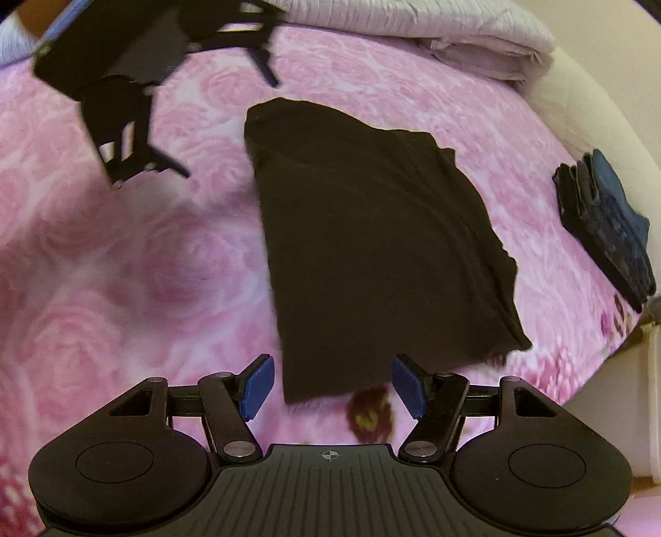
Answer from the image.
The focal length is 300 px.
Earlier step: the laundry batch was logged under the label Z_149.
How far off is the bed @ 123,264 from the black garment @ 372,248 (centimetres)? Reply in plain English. About 19.8 cm apart.
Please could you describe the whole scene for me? A dark garment is spread out on a bed covered in floral bedding, with a stack of folded dark clothing near the edge on the right. A black gripper with two blue-tipped fingers is at the bottom, and another black gripper reaches in from the upper left. Some pale bedding lies at the top of the bed.
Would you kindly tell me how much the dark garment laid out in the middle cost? I can't tell from the photo what that garment cost.
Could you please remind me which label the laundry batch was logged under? The laundry batch was logged under the label Z_149.
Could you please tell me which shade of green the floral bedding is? It's pink, not green.
